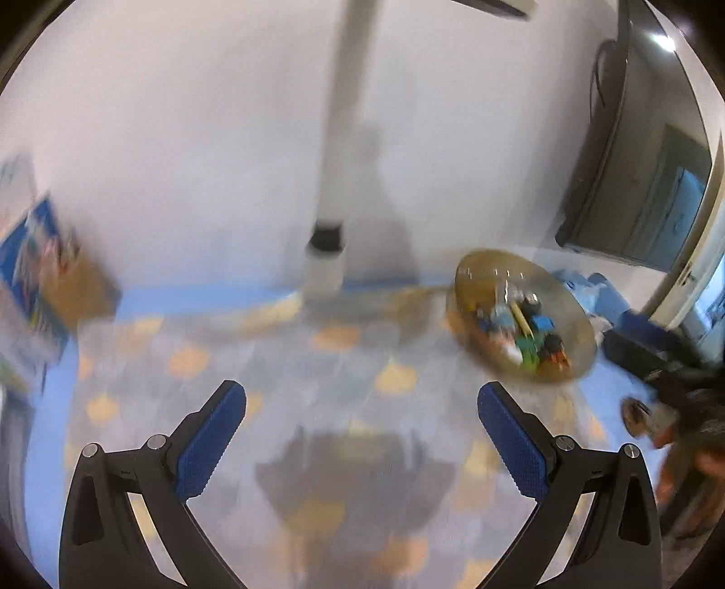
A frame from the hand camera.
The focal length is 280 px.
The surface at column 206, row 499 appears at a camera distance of 19 cm.
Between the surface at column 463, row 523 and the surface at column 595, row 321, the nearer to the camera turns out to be the surface at column 463, row 523.
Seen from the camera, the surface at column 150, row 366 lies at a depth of 28 cm.
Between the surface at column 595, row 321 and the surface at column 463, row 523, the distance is 49 cm.
